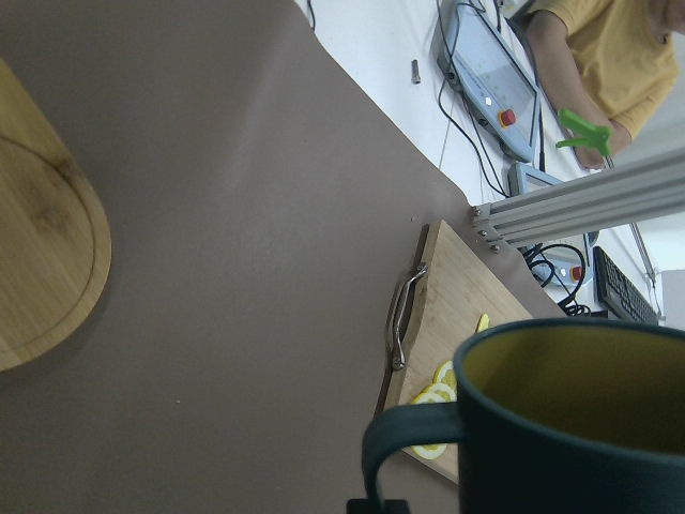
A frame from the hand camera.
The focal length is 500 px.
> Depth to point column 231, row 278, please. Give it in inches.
14.1 inches.
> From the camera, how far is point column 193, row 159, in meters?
0.355 meters.
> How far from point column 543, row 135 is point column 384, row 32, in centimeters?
49.5 centimeters.
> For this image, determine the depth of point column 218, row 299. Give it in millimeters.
348 millimeters.
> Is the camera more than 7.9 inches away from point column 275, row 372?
Yep.
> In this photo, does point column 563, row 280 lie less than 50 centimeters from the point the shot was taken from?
Nope.
